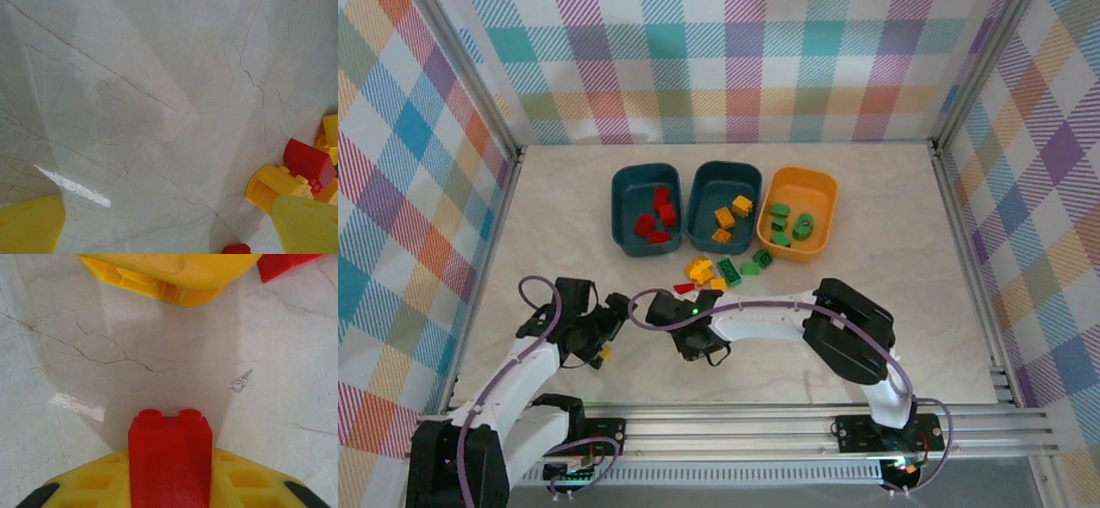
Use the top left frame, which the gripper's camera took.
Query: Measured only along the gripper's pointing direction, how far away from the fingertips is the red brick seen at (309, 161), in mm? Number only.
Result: 74
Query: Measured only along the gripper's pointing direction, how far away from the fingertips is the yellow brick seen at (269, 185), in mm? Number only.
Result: 60
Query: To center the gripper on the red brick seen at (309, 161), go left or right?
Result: right
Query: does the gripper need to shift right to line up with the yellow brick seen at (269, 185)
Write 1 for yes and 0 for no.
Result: 1
